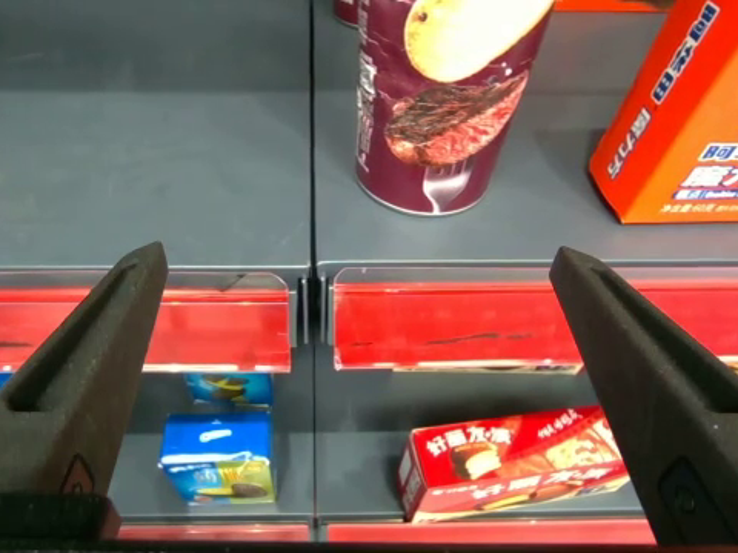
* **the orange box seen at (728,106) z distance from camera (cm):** 19.6
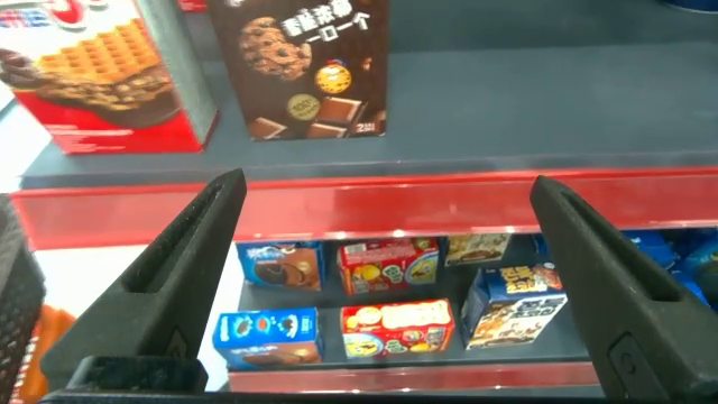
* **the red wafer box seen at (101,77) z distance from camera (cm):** 19.4
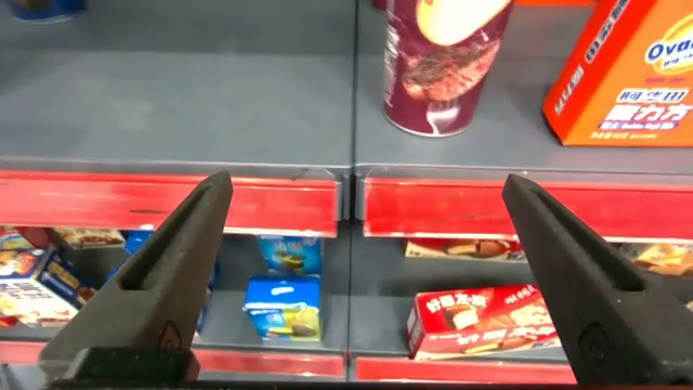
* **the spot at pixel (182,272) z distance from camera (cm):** 8.3
